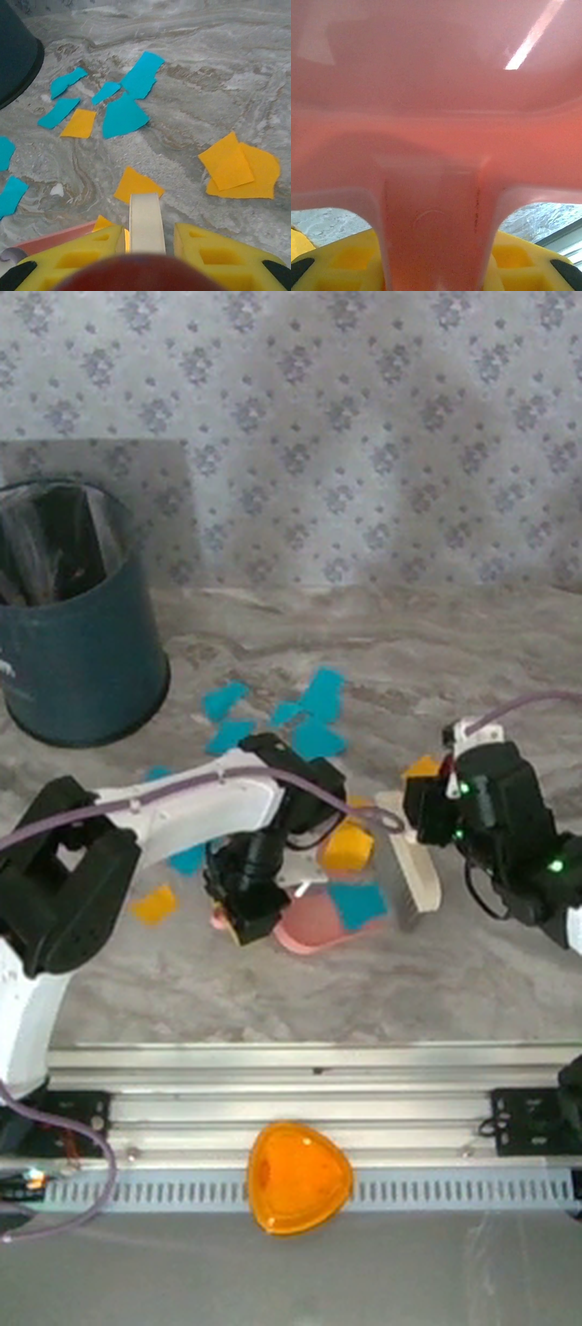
Depth of the dustpan at <425, 91> from the viewer?
=> 0.075 m
Please tell me the depth of pixel <394, 78> as seen from the camera.
=> 0.073 m
Give the depth of pixel <497, 237> relative to the camera.
=> 0.075 m
